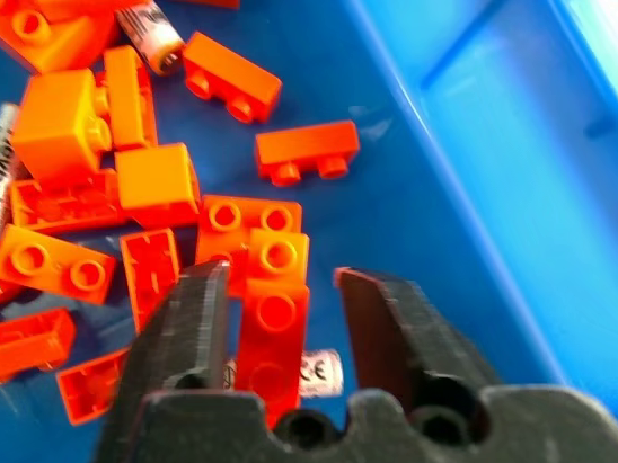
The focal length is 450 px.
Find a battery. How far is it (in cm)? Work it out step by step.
Pixel: (143, 23)
Opposite edges: (136, 47), (171, 24)
Apparent span = √((171 - 136)² + (47 - 24)²) = 42 px
Actual span ≈ 1.3 cm
Depth = focal length × actual span / apparent span = 450 × 1.3 / 42 = 13.9 cm
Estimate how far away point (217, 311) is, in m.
0.092
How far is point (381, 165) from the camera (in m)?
0.140
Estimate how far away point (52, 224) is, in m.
0.126
